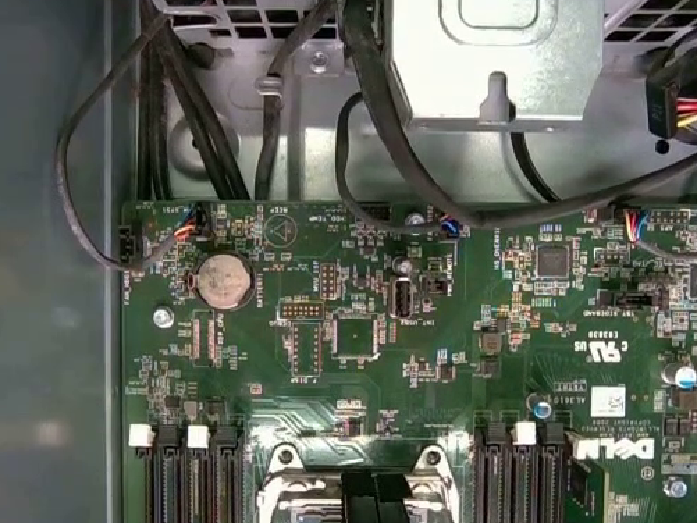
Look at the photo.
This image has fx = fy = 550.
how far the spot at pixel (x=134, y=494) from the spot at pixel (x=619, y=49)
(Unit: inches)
Approximately 10.1 inches.
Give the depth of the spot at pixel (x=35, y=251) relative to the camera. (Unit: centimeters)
Approximately 15.4 centimeters.
